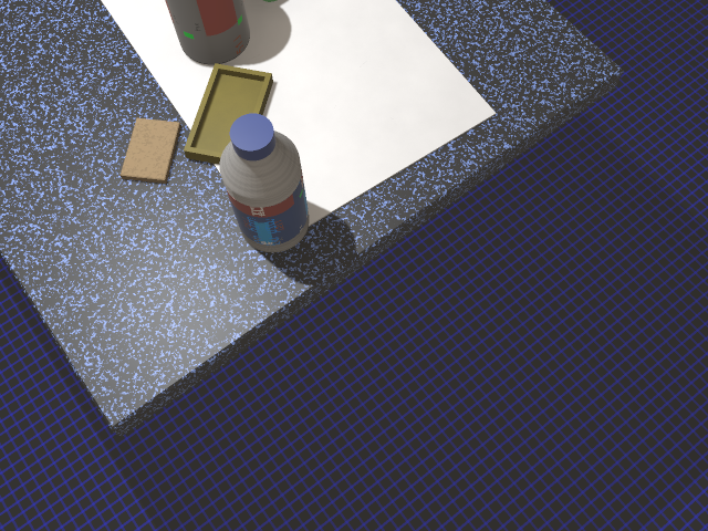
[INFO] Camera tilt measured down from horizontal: 67 deg
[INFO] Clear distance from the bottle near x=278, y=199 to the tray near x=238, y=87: 27 mm
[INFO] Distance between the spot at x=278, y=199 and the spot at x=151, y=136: 183 mm
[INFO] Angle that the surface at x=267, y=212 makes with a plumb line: 0 deg
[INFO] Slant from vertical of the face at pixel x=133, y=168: 90 deg
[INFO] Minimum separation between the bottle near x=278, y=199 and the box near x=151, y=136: 73 mm
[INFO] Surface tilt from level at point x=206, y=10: 90 deg
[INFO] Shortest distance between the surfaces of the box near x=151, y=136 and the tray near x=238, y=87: 12 mm
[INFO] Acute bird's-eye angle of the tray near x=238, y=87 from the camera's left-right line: 77 deg
